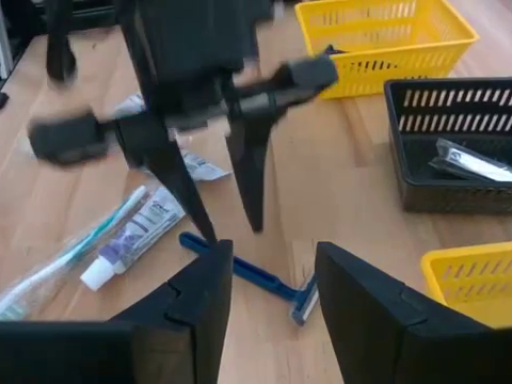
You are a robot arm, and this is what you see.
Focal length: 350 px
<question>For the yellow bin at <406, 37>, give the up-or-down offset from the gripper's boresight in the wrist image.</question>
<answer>Up by 8.6 centimeters</answer>
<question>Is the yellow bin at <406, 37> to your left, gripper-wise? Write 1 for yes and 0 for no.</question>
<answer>0</answer>
